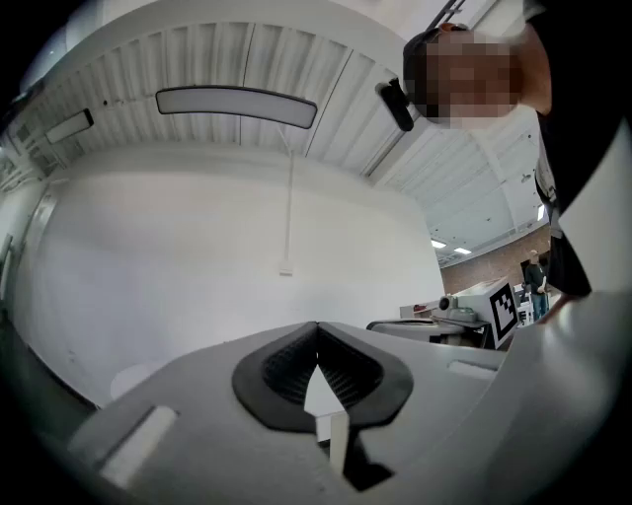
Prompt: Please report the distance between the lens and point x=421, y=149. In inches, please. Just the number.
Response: 55.2

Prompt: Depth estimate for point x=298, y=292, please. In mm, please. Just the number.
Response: 1005

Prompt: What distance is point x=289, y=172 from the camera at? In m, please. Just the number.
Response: 1.415

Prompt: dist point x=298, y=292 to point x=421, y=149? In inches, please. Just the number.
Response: 83.7

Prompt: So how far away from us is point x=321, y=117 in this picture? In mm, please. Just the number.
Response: 1197

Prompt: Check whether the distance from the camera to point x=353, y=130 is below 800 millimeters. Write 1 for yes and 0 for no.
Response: 0

